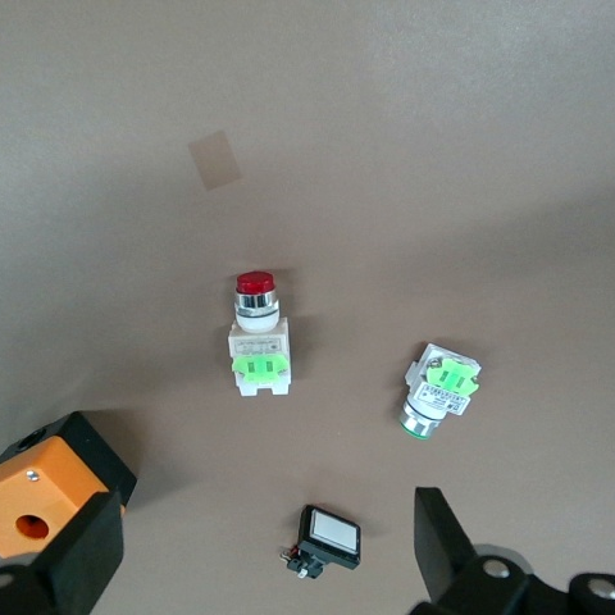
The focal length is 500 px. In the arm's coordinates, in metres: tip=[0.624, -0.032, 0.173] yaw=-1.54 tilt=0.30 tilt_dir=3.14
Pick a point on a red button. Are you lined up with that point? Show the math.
Red button: pixel (256, 338)
Where the gripper would land: (288, 301)
Offset right in the image: about -0.019 m
Offset up in the image: about -0.013 m
Image right, in the arm's axes = (cos(yaw), sin(yaw)) = (cos(-1.54), sin(-1.54)) = (0.031, -1.000)
Image up, in the arm's axes = (-sin(yaw), cos(yaw)) = (1.000, 0.031)
Move = offset right * image right + offset up * image up = -0.019 * (0.031, -1.000) + (-0.013) * (1.000, 0.031) = (-0.014, 0.019) m
Goal = tip + move = (0.624, -0.032) + (-0.014, 0.019) = (0.610, -0.013) m
Distance to move = sqrt((-0.014)^2 + 0.019^2) = 0.024 m
Lined up (within 0.02 m)? 0.024 >= 0.02, so no
